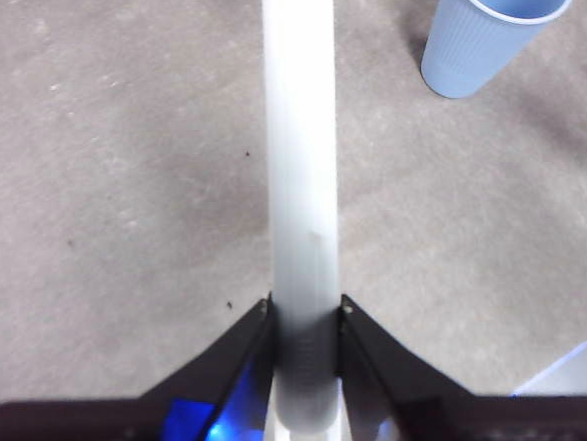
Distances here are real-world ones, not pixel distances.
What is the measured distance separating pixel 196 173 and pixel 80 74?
135 millimetres

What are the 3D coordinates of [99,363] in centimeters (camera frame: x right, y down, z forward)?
(-13.2, 9.7, 31.3)

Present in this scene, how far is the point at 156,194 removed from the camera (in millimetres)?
355

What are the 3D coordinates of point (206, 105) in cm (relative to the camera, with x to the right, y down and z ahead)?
(-7.3, -9.7, 38.3)

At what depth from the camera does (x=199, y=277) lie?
0.335 meters

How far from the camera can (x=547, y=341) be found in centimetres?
33.4

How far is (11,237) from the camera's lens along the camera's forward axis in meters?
0.339

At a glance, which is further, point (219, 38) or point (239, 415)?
point (219, 38)

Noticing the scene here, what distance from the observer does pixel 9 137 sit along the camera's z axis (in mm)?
365

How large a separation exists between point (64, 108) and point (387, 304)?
0.302 metres

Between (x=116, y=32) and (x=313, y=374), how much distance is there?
386 mm

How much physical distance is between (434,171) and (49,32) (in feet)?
1.152

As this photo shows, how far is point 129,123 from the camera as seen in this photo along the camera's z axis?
37.4 centimetres

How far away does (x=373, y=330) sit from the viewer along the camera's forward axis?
0.345 ft

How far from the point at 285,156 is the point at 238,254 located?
9.26 inches

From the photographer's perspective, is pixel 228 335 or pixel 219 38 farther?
pixel 219 38

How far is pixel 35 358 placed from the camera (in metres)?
0.312

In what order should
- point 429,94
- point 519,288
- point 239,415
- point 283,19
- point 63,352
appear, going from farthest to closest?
point 429,94 > point 519,288 > point 63,352 > point 283,19 > point 239,415

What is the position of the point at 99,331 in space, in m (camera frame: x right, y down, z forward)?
(-0.134, 0.077, 0.320)

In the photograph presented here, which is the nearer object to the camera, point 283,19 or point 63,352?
point 283,19

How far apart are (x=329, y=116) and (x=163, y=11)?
360 mm

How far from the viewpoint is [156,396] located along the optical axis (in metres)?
0.079

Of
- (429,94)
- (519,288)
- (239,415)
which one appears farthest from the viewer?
(429,94)
